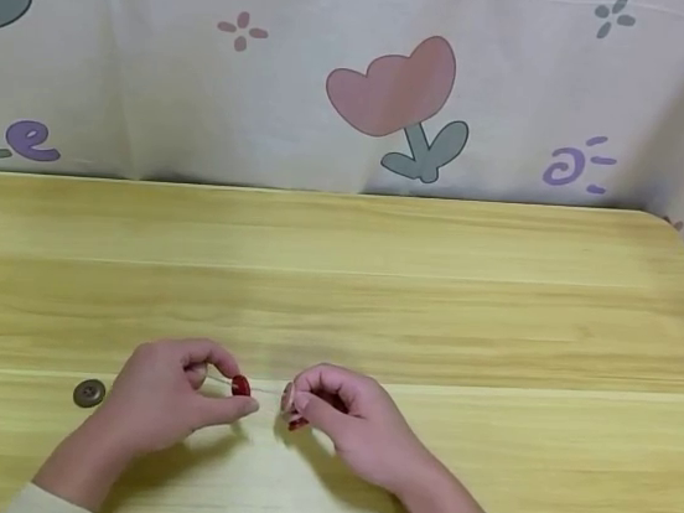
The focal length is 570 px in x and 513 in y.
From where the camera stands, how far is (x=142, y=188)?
2.221 feet

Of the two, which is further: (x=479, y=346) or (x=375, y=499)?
(x=479, y=346)

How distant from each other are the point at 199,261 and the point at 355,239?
0.593ft

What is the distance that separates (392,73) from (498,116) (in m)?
0.155

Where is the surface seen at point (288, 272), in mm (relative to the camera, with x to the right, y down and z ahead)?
(-58, 19, 627)

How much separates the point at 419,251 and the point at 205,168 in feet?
0.918

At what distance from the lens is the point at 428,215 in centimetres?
72.0

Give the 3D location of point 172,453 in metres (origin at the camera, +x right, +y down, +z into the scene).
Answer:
(-0.143, 0.183, 0.497)

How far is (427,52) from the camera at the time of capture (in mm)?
587

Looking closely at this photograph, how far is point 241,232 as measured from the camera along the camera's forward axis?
65.5 centimetres

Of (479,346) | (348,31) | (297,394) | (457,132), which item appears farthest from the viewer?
(457,132)

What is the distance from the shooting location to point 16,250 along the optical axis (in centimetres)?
59.6

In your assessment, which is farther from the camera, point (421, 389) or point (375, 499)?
point (421, 389)

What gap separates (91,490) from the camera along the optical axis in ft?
1.281

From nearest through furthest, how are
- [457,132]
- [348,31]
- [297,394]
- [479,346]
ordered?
[297,394] → [348,31] → [479,346] → [457,132]

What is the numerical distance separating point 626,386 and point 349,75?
450 millimetres

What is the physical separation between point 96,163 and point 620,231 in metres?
0.657

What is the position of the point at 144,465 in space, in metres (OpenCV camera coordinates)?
(-0.162, 0.189, 0.482)

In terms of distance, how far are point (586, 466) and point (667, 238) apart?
1.199 ft

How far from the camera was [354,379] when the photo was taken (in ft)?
1.596

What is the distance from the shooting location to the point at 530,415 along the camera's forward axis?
57.0cm

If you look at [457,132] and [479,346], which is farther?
[457,132]

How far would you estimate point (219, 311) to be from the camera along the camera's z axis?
593mm
